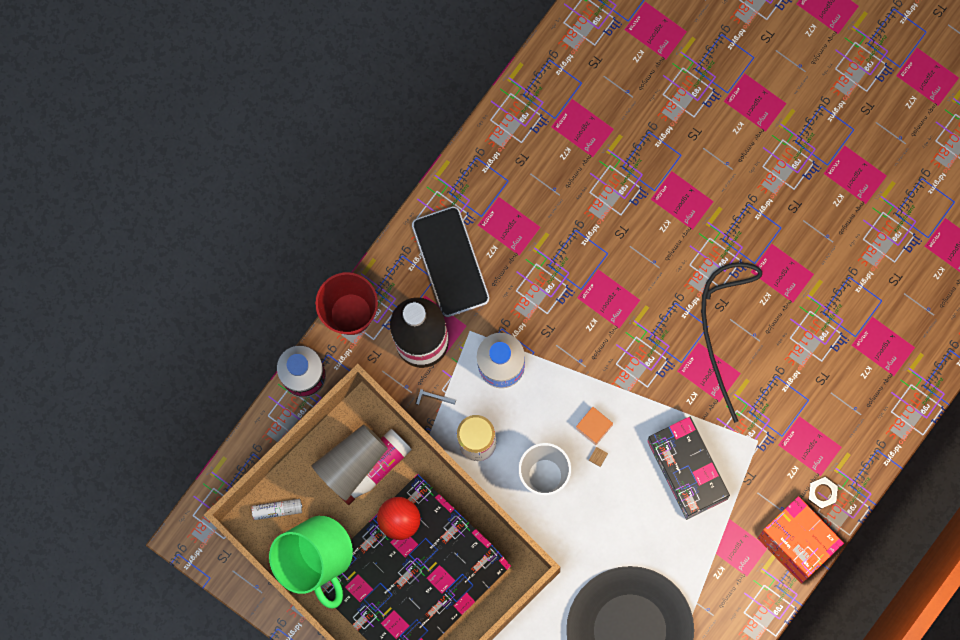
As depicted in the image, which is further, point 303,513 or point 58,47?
point 58,47

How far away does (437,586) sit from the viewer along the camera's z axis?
201.66 inches

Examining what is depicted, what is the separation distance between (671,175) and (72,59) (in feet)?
4.584

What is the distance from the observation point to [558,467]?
17.327 feet

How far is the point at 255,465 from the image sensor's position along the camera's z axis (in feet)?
16.974

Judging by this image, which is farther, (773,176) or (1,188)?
(1,188)

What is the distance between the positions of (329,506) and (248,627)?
0.954 metres

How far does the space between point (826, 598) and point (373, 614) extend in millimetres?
1260

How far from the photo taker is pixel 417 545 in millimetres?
5170

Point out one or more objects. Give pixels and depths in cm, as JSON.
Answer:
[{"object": "can", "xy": [476, 437], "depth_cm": 515.8}, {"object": "hex key", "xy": [433, 396], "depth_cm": 529.5}]

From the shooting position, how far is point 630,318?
531.2 centimetres

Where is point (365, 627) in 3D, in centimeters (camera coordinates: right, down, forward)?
(-15.8, 42.5, 513.7)

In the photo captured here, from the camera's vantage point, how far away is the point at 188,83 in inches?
248.39

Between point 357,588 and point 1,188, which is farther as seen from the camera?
point 1,188

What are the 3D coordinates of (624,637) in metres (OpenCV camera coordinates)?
(0.204, 0.448, 5.248)

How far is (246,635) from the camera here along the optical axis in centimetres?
618.5

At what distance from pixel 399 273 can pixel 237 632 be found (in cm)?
107.9

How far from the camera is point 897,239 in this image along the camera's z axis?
17.451 feet
